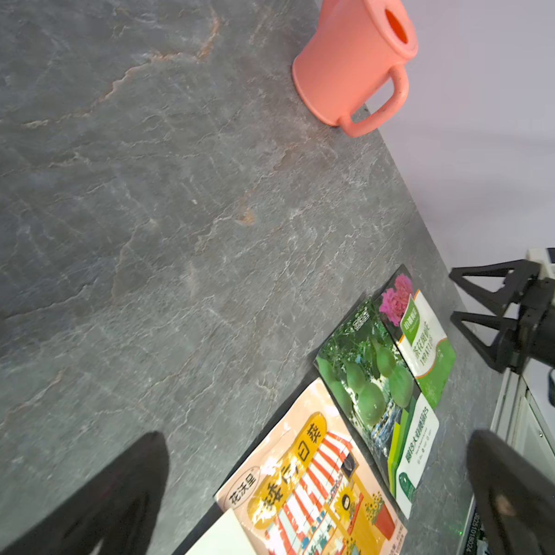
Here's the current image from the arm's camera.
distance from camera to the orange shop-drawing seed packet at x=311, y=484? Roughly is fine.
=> About 10 inches
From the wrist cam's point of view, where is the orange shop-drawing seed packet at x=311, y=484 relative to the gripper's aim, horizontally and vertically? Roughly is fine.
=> Left: 0 inches and down: 6 inches
